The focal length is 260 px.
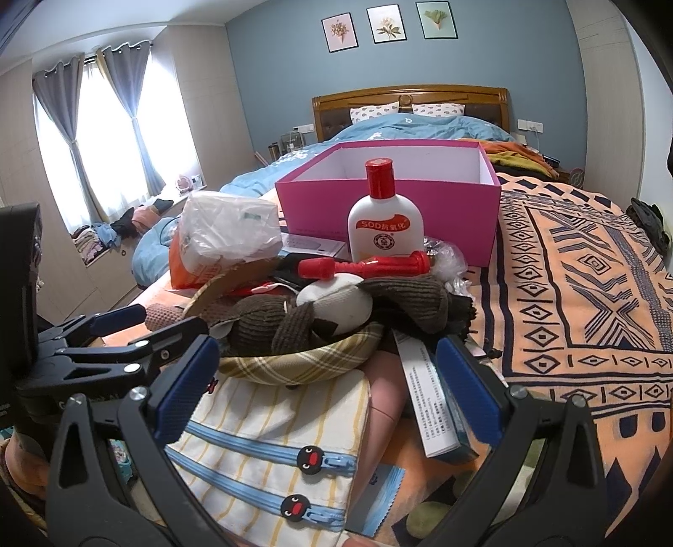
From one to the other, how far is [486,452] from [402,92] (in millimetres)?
2316

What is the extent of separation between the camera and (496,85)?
4.470ft

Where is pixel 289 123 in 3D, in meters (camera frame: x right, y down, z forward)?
(-0.392, -1.478, 2.433)

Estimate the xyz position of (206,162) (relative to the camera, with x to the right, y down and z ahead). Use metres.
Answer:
(-1.219, -1.033, 2.297)

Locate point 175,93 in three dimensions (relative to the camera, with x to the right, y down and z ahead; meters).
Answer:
(-1.469, -1.661, 1.792)

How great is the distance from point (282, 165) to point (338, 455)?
1.546 meters

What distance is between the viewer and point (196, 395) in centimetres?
7.4

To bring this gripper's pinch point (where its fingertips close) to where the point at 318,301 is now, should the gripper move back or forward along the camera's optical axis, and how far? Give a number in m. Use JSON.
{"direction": "forward", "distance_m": 0.023}

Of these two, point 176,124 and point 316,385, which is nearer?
point 316,385

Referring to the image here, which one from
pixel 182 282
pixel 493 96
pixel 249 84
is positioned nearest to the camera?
pixel 182 282

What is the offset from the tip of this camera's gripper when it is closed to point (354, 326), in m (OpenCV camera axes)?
(0.016, 0.002, 0.026)

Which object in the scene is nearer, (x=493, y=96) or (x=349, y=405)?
(x=349, y=405)

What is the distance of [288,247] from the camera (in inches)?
13.87

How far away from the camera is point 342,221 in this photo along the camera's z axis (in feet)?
1.111

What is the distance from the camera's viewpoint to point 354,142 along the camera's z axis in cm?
49.0

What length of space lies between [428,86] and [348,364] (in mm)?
2271

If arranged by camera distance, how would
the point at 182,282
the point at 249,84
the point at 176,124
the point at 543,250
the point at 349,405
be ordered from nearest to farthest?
1. the point at 349,405
2. the point at 182,282
3. the point at 543,250
4. the point at 176,124
5. the point at 249,84

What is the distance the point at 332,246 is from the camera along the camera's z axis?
337 millimetres

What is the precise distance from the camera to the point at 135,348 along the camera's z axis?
0.090 meters

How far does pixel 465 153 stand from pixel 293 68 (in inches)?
96.43

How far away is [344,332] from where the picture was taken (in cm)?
15.3

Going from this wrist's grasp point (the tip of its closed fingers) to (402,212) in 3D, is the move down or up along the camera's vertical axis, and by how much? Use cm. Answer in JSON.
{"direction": "up", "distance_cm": 7.8}

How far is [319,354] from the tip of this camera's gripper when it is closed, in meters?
0.013

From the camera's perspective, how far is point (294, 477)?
0.100m

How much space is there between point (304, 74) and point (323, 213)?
2462 mm

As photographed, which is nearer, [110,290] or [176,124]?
[110,290]

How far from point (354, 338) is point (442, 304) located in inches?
2.13
